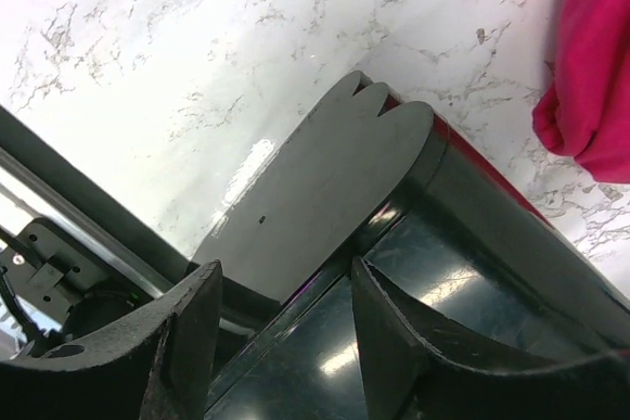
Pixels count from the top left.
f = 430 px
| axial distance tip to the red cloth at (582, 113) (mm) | 149 |
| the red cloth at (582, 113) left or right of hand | right |
